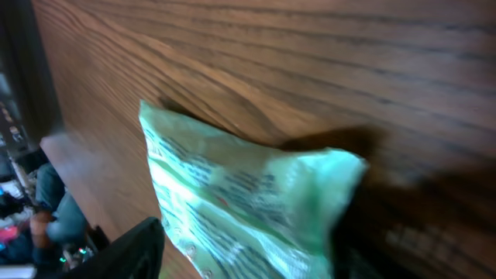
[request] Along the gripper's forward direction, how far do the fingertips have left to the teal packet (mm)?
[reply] About 6 mm
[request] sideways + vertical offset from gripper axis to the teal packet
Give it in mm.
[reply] 3 mm to the right, then 10 mm up
